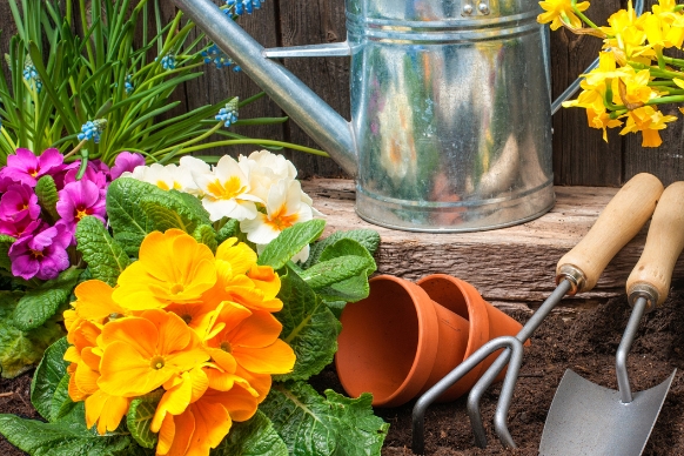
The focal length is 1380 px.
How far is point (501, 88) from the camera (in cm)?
133.0
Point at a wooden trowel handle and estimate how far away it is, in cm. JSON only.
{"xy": [664, 243], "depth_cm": 124.3}
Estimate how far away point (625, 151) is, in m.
1.51
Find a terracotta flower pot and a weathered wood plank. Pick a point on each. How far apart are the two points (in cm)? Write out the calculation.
Terracotta flower pot: at (397, 342), depth ≈ 127.0 cm
Weathered wood plank: at (563, 232), depth ≈ 136.6 cm
Offset across the image ≈ 18.3 cm
Depth offset = 136.6 − 127.0 = 9.6 cm
Straight-line distance = √(offset across the image² + depth offset²) = √(18.3² + 9.6²) = 20.7 cm
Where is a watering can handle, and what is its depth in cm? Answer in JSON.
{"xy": [636, 5], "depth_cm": 140.6}
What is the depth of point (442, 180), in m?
1.35
